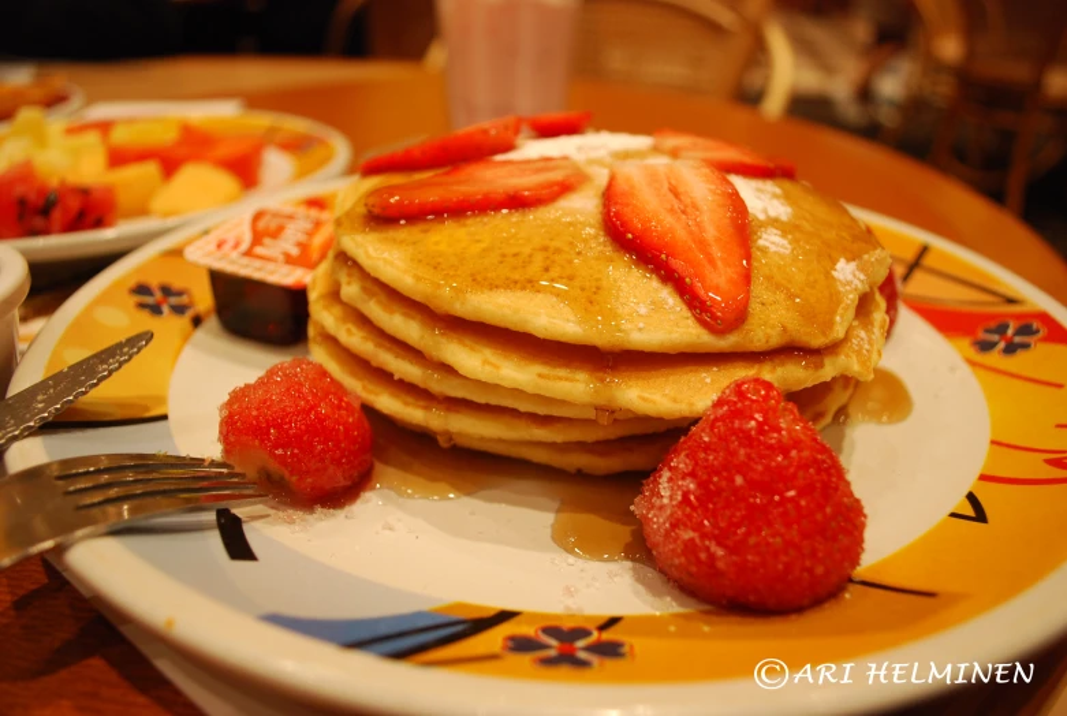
Q: Does the gap between the lens and the pancake at (599, 368) exceed 300 millimeters?
A: No
Q: Quick one: depth of the pineapple chunk at (196, 190) in mm? Tell me briefly.
A: Roughly 379 millimeters.
Q: How far from the camera would you say the red jam packet lid at (268, 245) is in mm? Answer in a sentence.
A: It's 312 millimeters away.
Q: The point at (948, 452) nearer to the lens than the point at (544, 48)?
A: Yes
Q: Depth check: which is nearer the camera, the sliced strawberry at (478, 189) or the point at (828, 607)? Tell me briefly.
A: The point at (828, 607), it seems.
Q: Looking at this photo, what's the depth of the point at (843, 358) in mm? Tell me briefly.
A: Around 245 millimeters.
